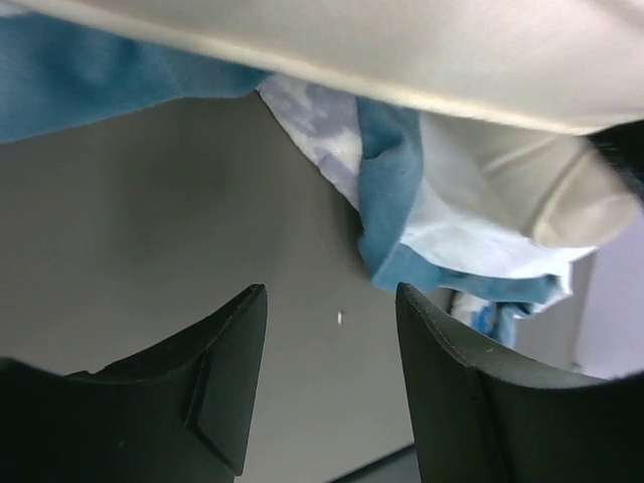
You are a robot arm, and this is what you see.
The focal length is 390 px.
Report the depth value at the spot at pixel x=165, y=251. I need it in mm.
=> 172
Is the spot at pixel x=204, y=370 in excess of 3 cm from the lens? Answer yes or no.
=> Yes
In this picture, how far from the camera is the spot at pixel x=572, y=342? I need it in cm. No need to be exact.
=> 64
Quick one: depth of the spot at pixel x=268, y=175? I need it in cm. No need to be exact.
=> 20
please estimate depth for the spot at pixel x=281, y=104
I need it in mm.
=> 196
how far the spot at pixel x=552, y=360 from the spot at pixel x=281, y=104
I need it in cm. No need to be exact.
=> 59
